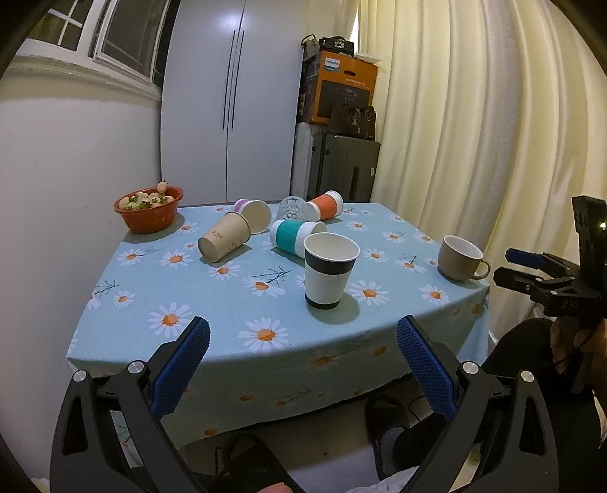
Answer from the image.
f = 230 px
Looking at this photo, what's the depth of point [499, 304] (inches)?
Roughly 30.3in
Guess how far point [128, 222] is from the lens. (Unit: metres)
Roughly 0.419m
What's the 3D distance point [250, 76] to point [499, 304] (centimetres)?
Roughly 200.6cm
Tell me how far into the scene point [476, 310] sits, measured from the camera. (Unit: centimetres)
Roughly 43.1cm
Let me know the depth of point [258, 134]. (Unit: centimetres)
Roughly 153.4cm
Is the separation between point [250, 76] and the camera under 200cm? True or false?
True
